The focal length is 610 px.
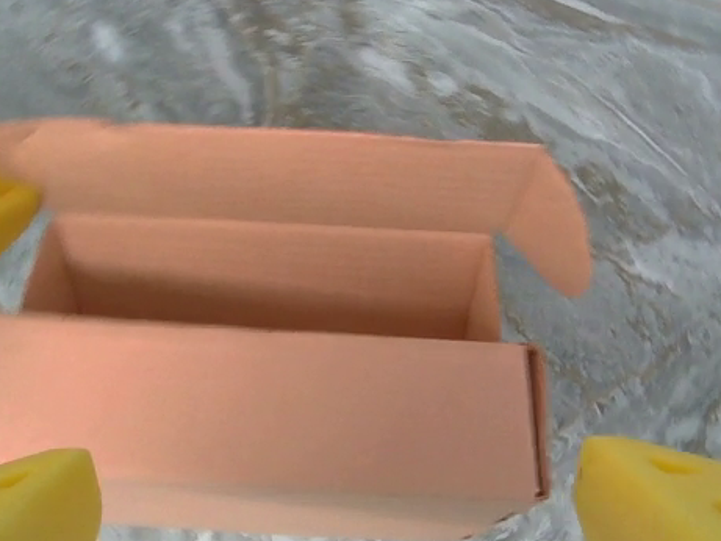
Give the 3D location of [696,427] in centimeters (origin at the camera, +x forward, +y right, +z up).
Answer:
(25.9, 13.7, -6.4)

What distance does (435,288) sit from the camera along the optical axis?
8.14 inches

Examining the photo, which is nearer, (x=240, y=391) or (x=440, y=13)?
(x=240, y=391)

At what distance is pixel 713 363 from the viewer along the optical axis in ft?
0.881

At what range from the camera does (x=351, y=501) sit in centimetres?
15.5

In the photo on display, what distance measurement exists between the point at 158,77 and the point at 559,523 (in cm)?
28.5

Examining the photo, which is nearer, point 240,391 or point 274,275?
point 240,391

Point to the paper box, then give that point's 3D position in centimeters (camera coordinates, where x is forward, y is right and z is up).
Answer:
[241,413], at (15.3, -3.0, -3.6)

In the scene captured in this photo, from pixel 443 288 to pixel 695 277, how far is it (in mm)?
144

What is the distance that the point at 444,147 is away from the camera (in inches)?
6.37

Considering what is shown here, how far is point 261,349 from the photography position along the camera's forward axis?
0.522 ft

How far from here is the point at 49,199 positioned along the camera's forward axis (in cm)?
17.8

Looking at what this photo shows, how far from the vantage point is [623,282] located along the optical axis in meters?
0.281

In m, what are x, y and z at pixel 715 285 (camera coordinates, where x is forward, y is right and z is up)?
(0.281, 0.159, -0.006)

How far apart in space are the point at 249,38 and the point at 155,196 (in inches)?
7.33

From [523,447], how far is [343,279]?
0.268 ft

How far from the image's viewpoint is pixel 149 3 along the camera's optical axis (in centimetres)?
33.8

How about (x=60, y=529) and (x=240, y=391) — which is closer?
(x=60, y=529)
